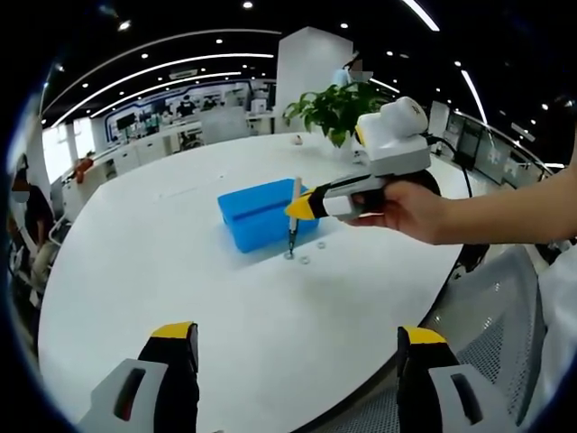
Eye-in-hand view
**How much farther from the camera is the surface at (245, 261) than the surface at (412, 178)?**
0.118 meters

**Which lies at a shorter distance from the camera: the surface at (448, 277) or the surface at (427, 345)?**
The surface at (427, 345)

**For this image, determine the depth of the surface at (288, 79).**
2.430 meters

**Is the surface at (214, 293) located more distant from the camera compared to the surface at (388, 237)?**
No

